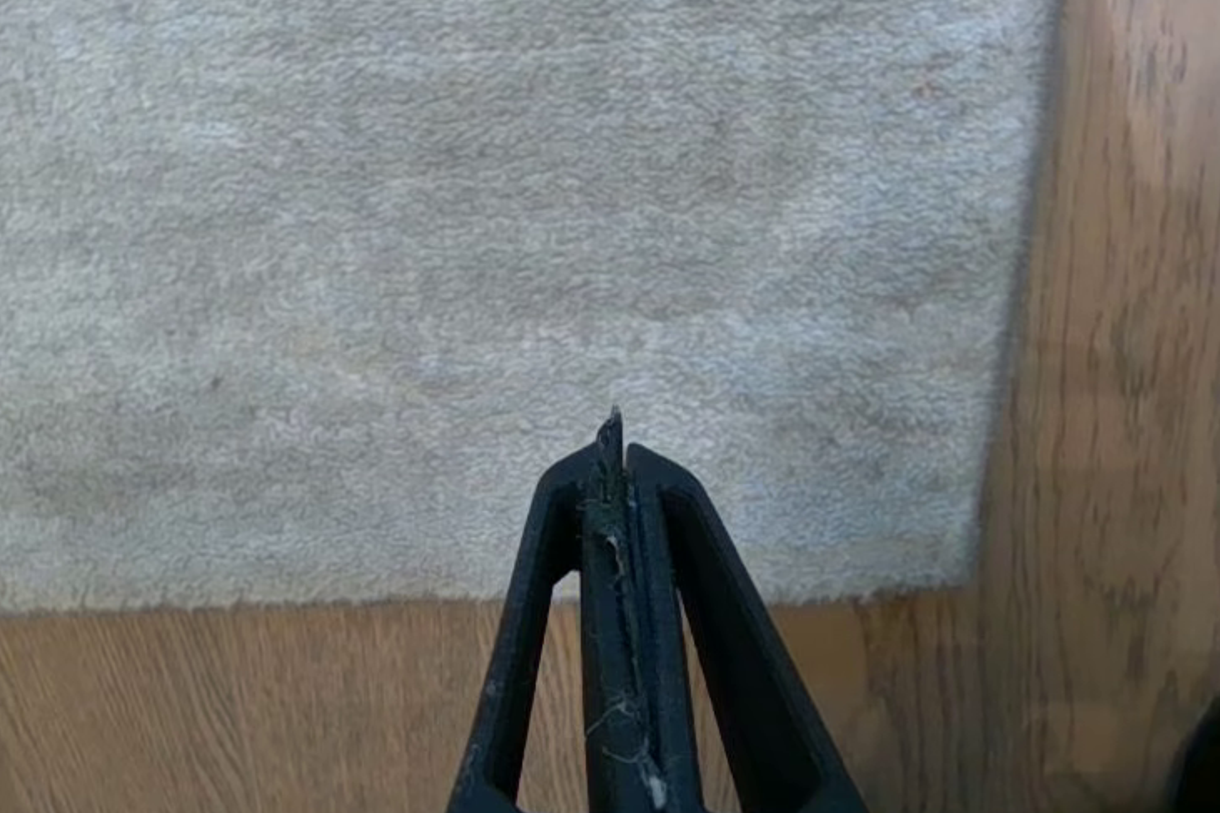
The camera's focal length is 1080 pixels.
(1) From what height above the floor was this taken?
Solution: 465 millimetres
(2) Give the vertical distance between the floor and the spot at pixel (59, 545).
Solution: 15 millimetres
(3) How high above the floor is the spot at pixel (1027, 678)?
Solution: 0 millimetres
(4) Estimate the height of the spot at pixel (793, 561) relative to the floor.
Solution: 19 millimetres
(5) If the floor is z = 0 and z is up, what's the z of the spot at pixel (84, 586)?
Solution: 15 millimetres
